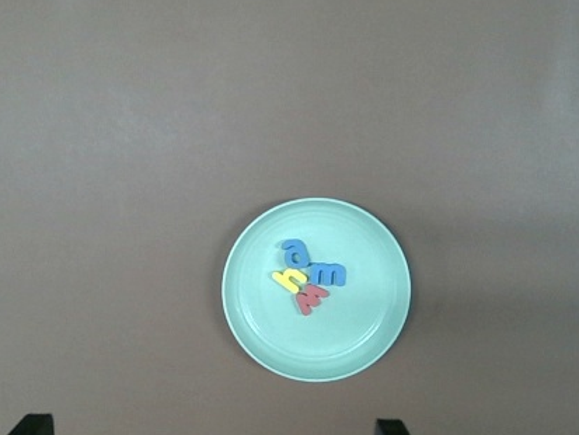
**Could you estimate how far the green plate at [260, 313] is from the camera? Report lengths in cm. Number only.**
60.5

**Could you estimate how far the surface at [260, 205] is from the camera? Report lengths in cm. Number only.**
60.1

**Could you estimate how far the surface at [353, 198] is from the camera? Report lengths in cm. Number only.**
60.2

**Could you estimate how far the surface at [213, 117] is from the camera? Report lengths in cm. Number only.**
59.3

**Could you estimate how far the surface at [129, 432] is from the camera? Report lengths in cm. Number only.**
61.6

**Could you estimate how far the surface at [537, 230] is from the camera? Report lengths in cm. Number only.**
60.7

